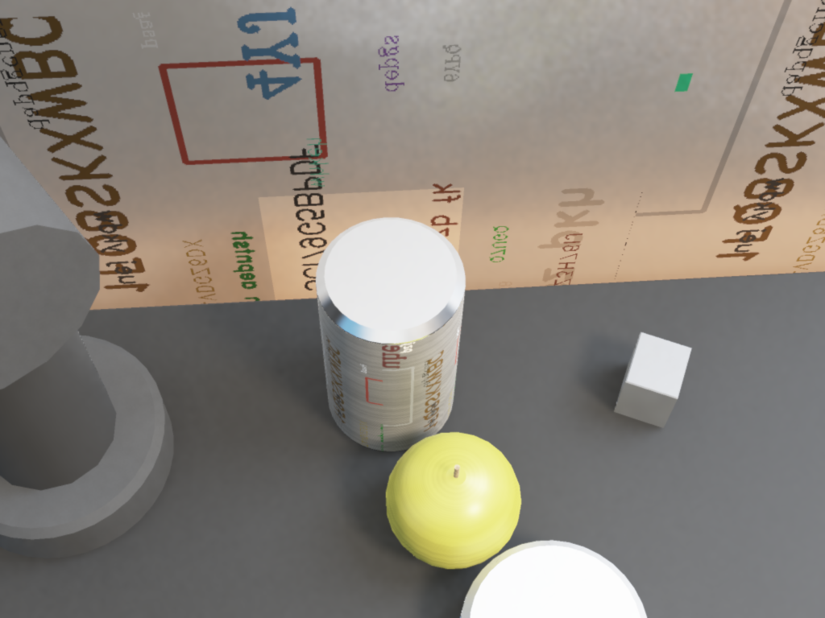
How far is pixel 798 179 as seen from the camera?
64.3 centimetres

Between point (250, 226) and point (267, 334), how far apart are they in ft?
0.217

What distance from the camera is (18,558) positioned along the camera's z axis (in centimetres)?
55.4

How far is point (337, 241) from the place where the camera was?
50.6 cm

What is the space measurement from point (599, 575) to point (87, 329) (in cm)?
30.3

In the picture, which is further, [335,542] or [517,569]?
[335,542]

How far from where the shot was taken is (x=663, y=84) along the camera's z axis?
56.6 cm

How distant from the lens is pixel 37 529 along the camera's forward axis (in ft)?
1.725

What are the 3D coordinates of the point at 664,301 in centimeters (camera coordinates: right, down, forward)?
(14.1, -0.4, 63.6)

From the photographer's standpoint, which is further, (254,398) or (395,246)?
(254,398)

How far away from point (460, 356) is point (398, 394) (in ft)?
0.316

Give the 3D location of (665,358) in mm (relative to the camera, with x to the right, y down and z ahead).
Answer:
(129, 25, 576)

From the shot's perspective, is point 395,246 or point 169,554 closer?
point 395,246

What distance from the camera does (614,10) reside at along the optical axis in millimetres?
520

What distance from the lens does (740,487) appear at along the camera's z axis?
57.9cm

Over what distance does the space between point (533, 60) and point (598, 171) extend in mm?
100

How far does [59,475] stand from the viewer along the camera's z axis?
52.7 cm

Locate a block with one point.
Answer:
(652, 380)
